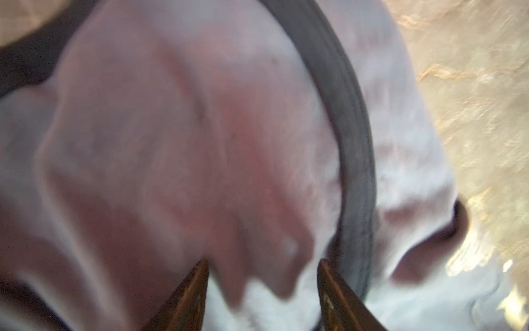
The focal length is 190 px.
How far the fingers are from the shoulder strap at (335, 90), in centimeters?
Answer: 9.5 cm
I want to touch the cloth at (169, 151). How should I move, in my own frame, in centimeters?
Answer: Left: 4.6 cm, then up: 5.2 cm, then forward: 2.3 cm
